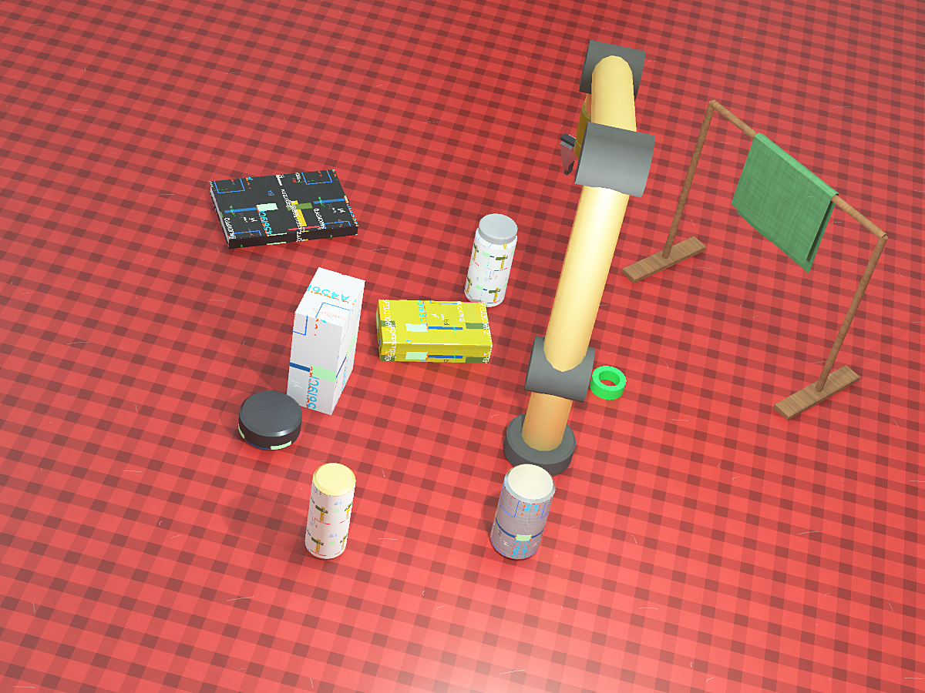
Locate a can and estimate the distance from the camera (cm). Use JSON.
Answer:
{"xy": [523, 511], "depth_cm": 206.5}

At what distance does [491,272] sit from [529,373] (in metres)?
0.33

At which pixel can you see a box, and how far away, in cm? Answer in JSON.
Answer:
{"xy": [324, 339], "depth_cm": 217.6}

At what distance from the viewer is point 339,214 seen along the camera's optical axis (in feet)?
8.36

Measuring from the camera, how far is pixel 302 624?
2017mm

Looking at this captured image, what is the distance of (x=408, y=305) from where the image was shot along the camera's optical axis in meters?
2.40

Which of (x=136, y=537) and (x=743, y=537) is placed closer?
(x=136, y=537)

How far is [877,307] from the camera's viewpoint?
8.547 ft

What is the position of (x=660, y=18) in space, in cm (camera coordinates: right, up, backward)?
(37.9, 62.6, -311.9)

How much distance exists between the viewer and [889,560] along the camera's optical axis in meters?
2.23

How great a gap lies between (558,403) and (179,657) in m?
0.59

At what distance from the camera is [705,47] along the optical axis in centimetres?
307.1

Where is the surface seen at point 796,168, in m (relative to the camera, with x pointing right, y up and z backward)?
(0.469, 0.251, -2.296)

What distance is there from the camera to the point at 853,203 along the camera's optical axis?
9.158ft

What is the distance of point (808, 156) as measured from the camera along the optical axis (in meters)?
2.87

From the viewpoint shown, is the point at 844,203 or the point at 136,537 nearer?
the point at 136,537

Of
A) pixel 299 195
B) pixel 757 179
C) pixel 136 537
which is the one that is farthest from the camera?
pixel 299 195

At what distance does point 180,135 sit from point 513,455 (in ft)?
2.75

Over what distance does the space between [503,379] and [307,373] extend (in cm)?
30.7
